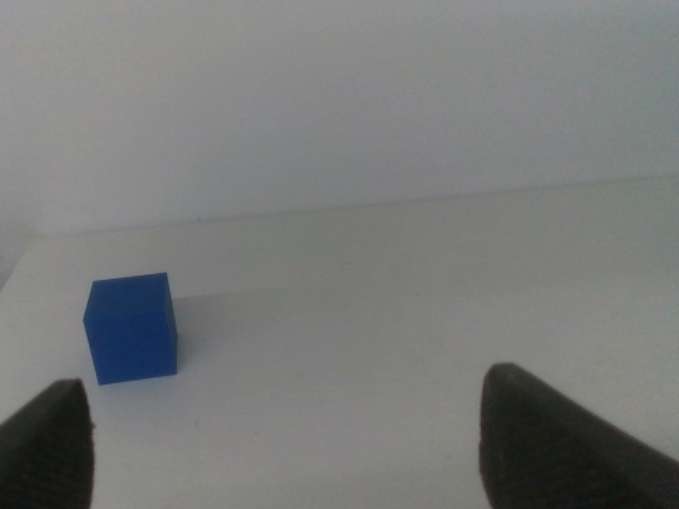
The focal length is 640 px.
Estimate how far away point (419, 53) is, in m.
0.575
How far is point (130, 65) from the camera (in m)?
0.571
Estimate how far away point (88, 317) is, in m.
0.393
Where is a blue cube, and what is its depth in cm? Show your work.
Pixel: (128, 317)
Edges: (123, 278), (137, 377)
Size in pixels = √((137 - 123)² + (377 - 278)²) = 100 px
Actual size ≈ 6.7 cm
Distance = focal length · actual size / size in pixels = 640 · 6.7 / 100 = 42.9 cm
